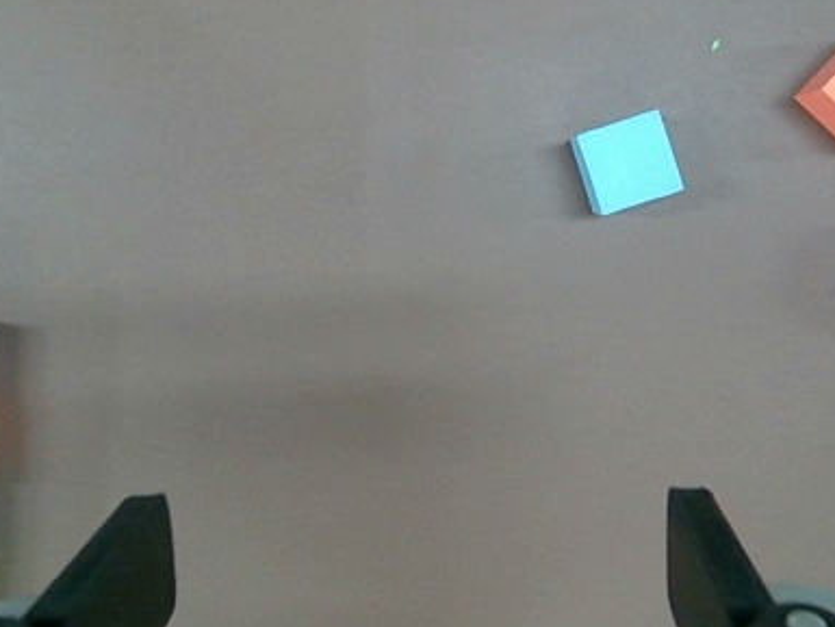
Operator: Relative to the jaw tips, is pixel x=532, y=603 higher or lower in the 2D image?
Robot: lower
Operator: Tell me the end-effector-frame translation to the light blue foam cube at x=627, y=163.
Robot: right 117 millimeters, up 38 millimeters, forward 410 millimeters
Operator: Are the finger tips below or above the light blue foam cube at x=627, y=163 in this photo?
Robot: below
